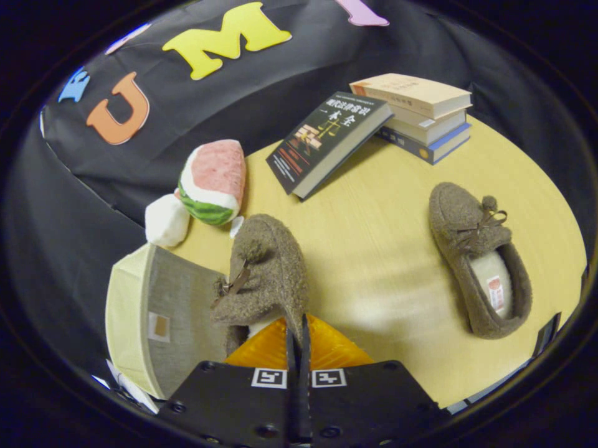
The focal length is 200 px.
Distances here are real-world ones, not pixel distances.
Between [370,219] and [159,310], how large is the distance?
325 mm

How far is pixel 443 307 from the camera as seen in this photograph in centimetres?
16.4

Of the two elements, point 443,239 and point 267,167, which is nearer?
point 443,239

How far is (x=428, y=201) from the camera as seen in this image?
26.1 cm

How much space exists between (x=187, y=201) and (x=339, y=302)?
1.160 feet

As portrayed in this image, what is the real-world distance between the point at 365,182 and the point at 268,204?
203 millimetres

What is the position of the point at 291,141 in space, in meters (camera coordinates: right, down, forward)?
(-0.018, -0.208, 0.408)

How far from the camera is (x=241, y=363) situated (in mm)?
69

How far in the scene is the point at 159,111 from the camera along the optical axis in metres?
0.450

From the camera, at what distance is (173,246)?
1.522 feet

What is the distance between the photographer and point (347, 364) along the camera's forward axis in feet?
0.222

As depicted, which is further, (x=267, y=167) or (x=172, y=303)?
(x=267, y=167)

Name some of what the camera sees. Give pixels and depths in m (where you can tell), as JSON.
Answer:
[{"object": "leaning dark book", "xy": [324, 140], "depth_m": 0.336}, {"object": "brown fuzzy shoe", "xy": [265, 273]}, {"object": "watermelon plush toy", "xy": [212, 182], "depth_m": 0.366}, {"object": "storage box", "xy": [150, 324]}, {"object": "wooden table", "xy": [374, 248], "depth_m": 0.258}]

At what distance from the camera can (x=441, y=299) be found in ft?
0.562

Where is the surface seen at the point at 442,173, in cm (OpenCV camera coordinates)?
(25.1, -10.3, 27.6)

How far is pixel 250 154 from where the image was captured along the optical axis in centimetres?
67.0

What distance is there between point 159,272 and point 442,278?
0.354 metres

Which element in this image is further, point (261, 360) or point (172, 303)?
point (172, 303)
